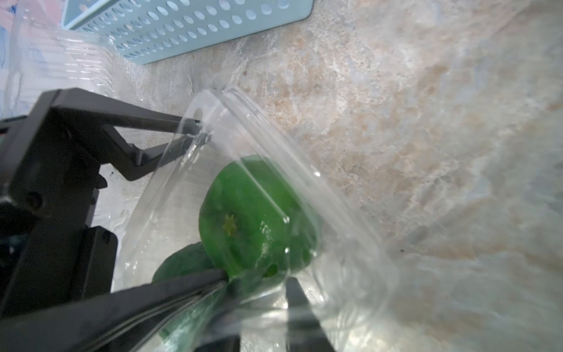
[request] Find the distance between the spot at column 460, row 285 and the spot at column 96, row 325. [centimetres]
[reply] My estimate is 17.1 cm.
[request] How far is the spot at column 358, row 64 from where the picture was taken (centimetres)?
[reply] Depth: 14.8 cm.
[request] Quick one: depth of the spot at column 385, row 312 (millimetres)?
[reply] The depth is 128 mm.
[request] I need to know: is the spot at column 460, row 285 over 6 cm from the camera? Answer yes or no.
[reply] yes
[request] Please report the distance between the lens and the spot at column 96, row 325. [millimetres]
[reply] 62 mm.
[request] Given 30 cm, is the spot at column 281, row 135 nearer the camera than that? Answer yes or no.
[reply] yes
